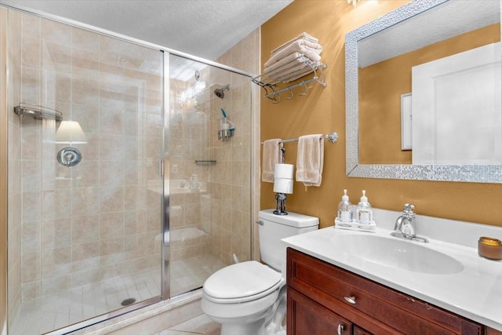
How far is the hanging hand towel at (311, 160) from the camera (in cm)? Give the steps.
Endpoints: (311, 134), (308, 186)
True size ≈ 32.7 cm
Size in pixels = √((311 − 308)² + (186 − 134)²) = 52 px
Focal length ≈ 230 px
Depth = focal length × true size ÷ size in pixels = 230 × 32.7 ÷ 52 = 144.6 cm
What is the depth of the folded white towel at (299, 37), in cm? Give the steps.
Endpoints: (271, 51), (318, 40)
True size ≈ 30.2 cm
Size in pixels = √((318 − 271)² + (51 − 40)²) = 48 px
Depth = focal length × true size ÷ size in pixels = 230 × 30.2 ÷ 48 = 144.7 cm
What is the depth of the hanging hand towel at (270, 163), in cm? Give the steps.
Endpoints: (272, 138), (271, 183)
True size ≈ 34.0 cm
Size in pixels = √((272 − 271)² + (183 − 138)²) = 45 px
Depth = focal length × true size ÷ size in pixels = 230 × 34.0 ÷ 45 = 173.8 cm
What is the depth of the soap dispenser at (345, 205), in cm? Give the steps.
Endpoints: (344, 188), (344, 222)
True size ≈ 17.7 cm
Size in pixels = 222 − 188 = 34 px
Depth = focal length × true size ÷ size in pixels = 230 × 17.7 ÷ 34 = 119.7 cm
